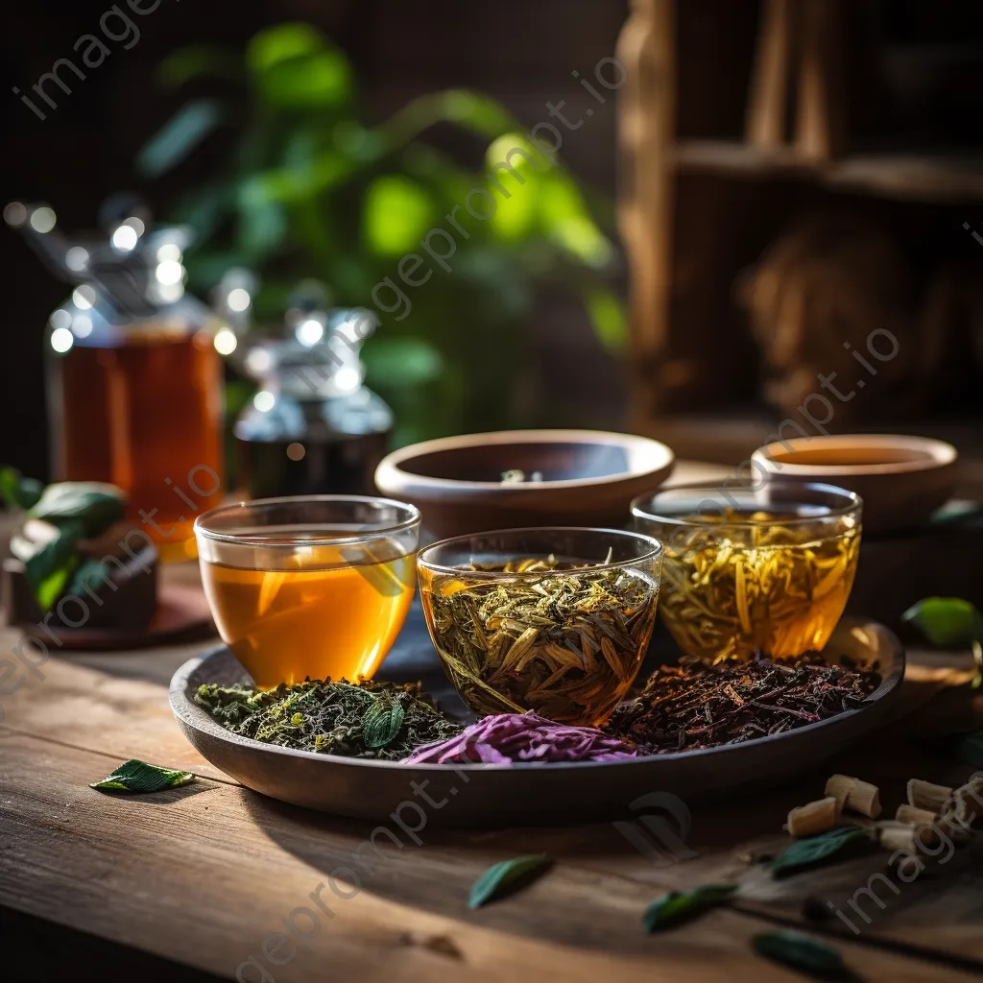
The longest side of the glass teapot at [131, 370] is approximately 19.1 cm.
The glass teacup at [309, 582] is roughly 8.2 cm across.
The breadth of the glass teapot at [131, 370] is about 9.4 cm.
